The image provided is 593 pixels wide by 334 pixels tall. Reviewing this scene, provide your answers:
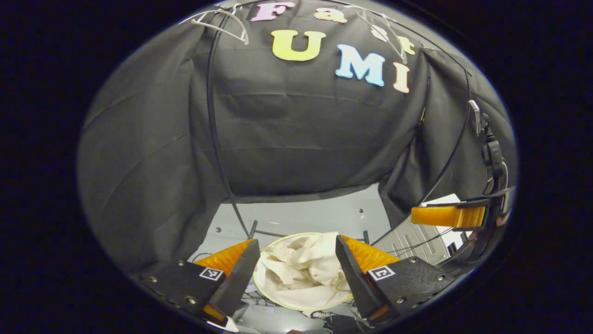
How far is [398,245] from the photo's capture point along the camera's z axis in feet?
2.04

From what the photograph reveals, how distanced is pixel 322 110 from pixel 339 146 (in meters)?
0.32

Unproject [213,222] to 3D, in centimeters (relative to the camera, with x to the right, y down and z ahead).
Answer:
(-76.9, 55.8, 115.1)

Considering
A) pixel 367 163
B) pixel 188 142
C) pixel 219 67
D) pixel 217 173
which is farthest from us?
pixel 367 163

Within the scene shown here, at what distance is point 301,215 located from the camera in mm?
1175

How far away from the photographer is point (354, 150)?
3.383 ft

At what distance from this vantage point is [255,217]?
1178 mm

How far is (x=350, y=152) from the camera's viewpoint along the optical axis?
1036 millimetres

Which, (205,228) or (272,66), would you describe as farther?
(205,228)

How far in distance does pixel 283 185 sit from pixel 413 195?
118.8 cm

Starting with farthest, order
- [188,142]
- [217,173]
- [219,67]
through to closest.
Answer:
[217,173] → [188,142] → [219,67]

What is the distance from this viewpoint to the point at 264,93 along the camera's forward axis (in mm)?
725

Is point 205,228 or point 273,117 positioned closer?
point 273,117

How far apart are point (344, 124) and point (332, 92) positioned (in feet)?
0.83

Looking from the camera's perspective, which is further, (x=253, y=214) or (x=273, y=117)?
(x=253, y=214)

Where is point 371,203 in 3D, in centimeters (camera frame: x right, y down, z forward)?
(70.1, 35.4, 121.5)

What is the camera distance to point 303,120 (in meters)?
0.85

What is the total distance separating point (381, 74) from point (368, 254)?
44.89 inches

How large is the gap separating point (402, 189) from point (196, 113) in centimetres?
177.4

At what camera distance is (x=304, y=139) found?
92.8 centimetres

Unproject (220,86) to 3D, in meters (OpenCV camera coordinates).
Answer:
(-0.438, -0.552, 0.649)

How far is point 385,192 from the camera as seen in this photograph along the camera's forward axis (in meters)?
1.27

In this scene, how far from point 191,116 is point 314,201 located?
1.22m
